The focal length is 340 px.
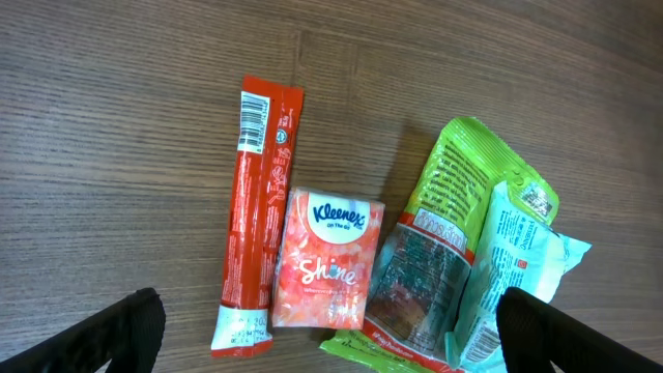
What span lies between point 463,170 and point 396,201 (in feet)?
0.16

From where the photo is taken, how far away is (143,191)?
172 mm

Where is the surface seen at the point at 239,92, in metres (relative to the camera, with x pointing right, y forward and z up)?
(-0.051, 0.186, 0.052)

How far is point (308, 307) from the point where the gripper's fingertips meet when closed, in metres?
0.09

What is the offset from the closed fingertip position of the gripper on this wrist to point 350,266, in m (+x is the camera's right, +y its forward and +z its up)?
(0.011, 0.090, -0.010)

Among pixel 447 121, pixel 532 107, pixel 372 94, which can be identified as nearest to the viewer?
pixel 372 94

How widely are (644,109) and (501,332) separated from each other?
0.36 m

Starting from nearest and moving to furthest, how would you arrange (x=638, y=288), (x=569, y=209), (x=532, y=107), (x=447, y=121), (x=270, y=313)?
(x=270, y=313)
(x=447, y=121)
(x=532, y=107)
(x=569, y=209)
(x=638, y=288)

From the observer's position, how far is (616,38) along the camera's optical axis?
0.986ft

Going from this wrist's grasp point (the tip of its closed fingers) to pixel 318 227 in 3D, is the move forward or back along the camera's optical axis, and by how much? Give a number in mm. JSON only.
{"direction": "forward", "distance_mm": 83}

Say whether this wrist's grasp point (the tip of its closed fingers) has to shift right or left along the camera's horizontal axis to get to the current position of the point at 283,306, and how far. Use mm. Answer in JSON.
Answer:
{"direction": "left", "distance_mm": 25}

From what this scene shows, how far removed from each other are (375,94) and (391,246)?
97 millimetres

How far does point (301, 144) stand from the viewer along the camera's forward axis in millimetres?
201

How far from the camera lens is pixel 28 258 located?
0.513ft

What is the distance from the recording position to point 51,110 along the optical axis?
0.15m

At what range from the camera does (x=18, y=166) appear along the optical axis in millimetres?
153

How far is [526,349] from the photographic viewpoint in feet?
0.27

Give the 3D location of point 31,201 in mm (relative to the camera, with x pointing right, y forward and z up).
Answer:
(-141, 155, -7)

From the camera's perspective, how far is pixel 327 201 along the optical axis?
18.0 centimetres

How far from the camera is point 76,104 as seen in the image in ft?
0.52

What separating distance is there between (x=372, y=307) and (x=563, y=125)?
226 mm

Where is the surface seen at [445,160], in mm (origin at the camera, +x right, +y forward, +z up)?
(73, 215, 17)

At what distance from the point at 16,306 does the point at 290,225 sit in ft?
0.43

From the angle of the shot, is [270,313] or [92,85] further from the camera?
[270,313]

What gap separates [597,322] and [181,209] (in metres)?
0.38

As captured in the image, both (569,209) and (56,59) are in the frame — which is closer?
(56,59)
